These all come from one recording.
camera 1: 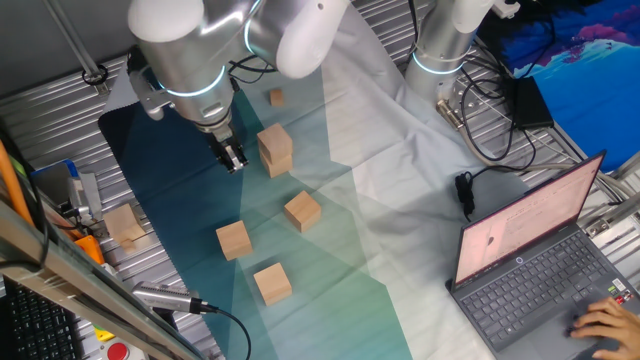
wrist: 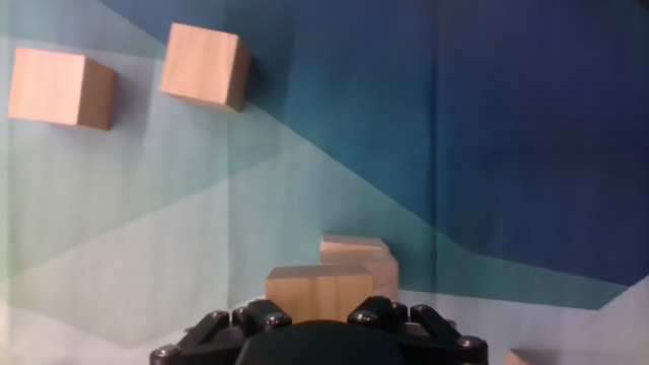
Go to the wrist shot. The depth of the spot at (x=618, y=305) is 0.455m.
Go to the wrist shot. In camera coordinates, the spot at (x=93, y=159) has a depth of 0.450m.
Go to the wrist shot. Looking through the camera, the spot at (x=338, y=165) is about 0.453m away.
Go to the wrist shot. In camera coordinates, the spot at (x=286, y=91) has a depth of 0.451m.
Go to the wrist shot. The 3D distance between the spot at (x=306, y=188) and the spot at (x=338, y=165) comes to 0.038m.
